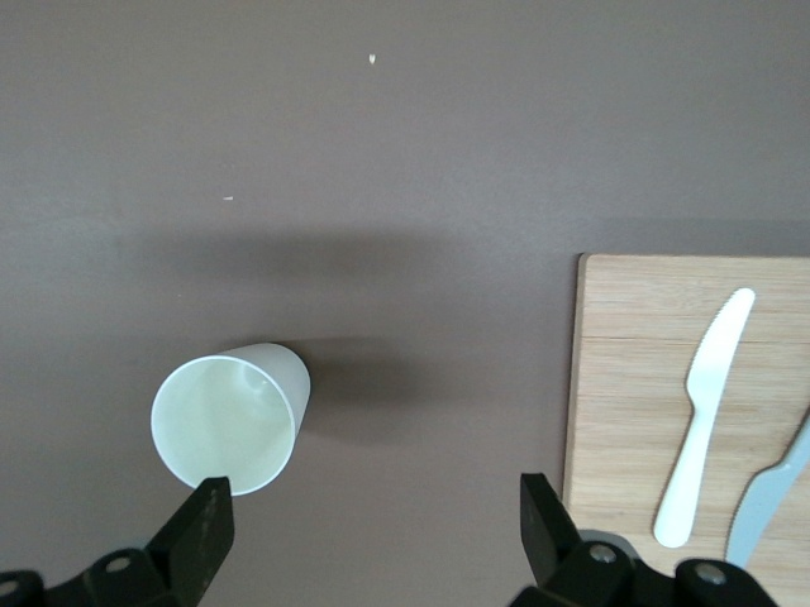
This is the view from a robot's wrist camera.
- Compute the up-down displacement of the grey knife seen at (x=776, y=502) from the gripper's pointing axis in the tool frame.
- 8.5 centimetres down in the wrist view.
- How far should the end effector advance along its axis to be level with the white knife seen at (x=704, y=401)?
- Approx. 14.0 centimetres.
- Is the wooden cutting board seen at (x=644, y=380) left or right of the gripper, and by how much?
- Roughly 16.2 centimetres right for the wooden cutting board seen at (x=644, y=380).
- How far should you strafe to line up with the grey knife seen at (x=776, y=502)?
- Estimate: 25.1 centimetres right.
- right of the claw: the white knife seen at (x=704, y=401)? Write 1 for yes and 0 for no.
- 1
